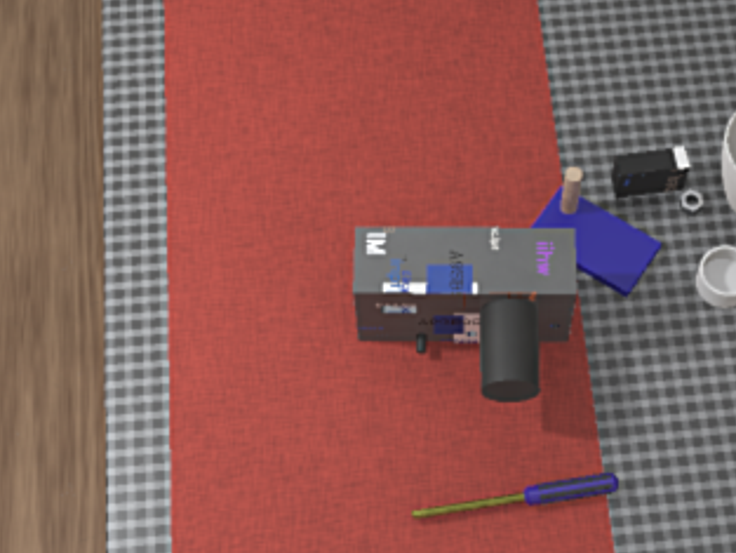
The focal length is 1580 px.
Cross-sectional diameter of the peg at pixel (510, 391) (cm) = 4.1
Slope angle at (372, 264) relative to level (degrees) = 0
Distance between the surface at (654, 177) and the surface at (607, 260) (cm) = 7.3
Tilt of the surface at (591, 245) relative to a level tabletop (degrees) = 0
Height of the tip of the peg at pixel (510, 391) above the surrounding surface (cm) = 6.0
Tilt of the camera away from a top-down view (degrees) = 26
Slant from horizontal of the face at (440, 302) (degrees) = 87
